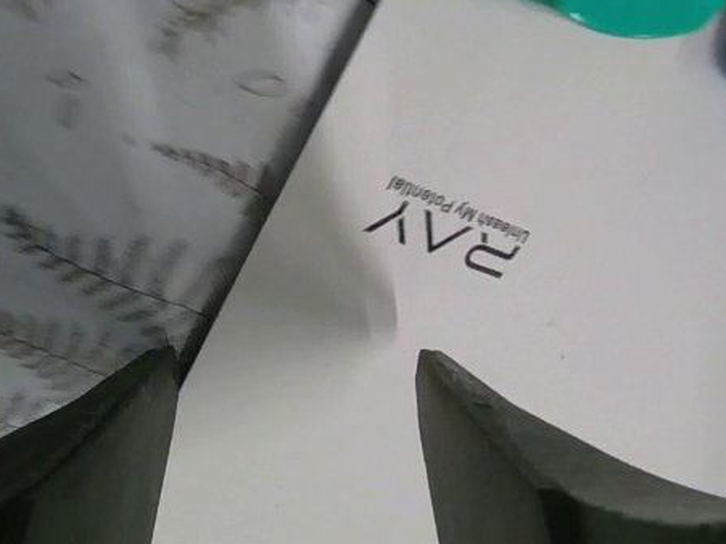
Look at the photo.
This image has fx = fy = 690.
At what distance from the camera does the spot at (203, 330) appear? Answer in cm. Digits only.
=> 14.4
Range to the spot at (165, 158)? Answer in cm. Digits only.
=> 12.2
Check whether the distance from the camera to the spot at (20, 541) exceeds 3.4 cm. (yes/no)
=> yes
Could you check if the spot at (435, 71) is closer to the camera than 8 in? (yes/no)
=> yes
